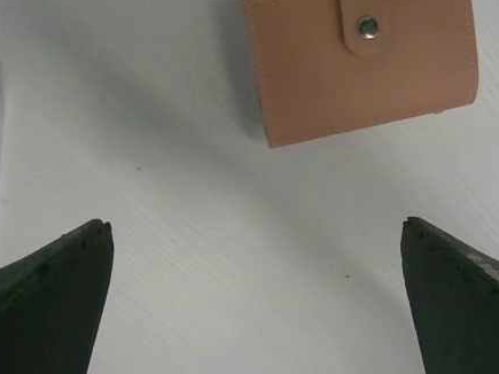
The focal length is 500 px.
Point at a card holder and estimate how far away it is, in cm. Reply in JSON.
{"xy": [363, 36], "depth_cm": 21.8}
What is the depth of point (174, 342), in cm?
29.2
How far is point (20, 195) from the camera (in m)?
0.251
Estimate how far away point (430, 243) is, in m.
0.121
